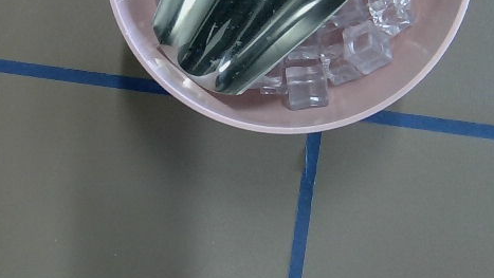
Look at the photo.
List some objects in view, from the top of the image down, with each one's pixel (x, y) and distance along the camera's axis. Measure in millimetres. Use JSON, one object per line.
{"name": "clear ice cube", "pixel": [330, 38], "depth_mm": 313}
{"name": "clear ice cube", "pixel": [367, 48], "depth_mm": 305}
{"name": "clear ice cube", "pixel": [337, 70], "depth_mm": 313}
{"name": "clear ice cube", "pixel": [272, 82], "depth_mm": 313}
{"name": "clear ice cube", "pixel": [307, 86], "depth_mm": 311}

